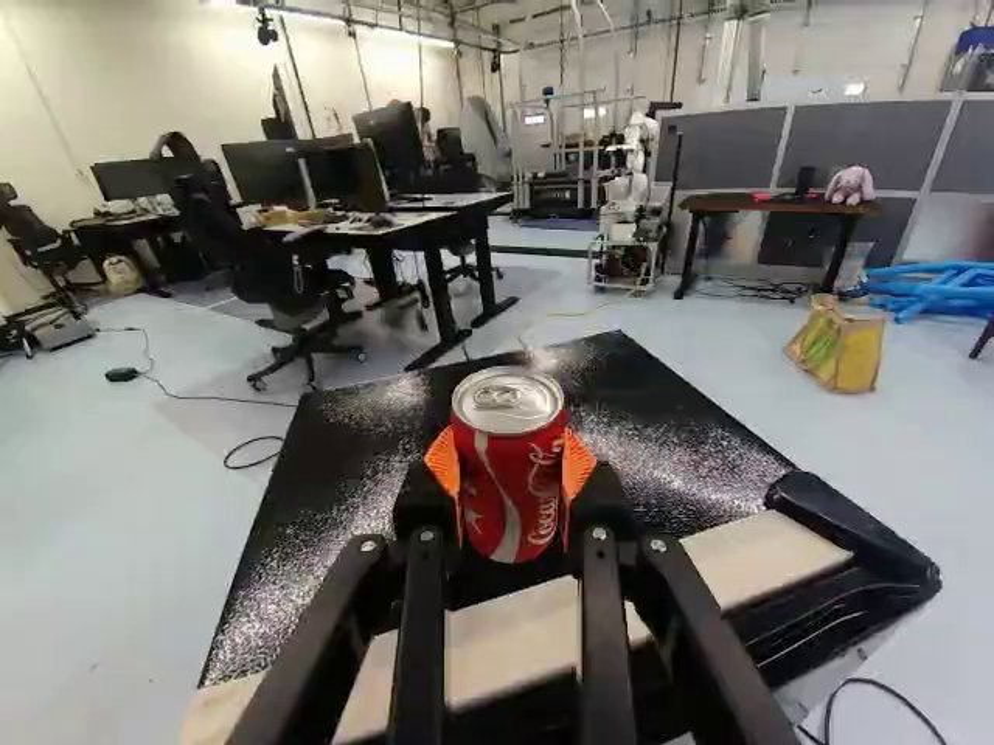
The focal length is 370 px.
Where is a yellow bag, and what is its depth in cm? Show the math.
Pixel: (836, 348)
Opposite edges: (823, 383), (850, 317)
Span in pixels = sqrt((850 - 823)^2 + (383 - 317)^2) = 71 px
Physical span: about 31.3 cm
Depth = focal length * physical span / span in pixels = 370 * 31.3 / 71 = 163.1 cm
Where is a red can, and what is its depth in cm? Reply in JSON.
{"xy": [508, 418], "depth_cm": 17.0}
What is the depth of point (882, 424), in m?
1.494
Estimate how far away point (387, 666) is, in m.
0.232
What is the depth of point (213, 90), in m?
4.394
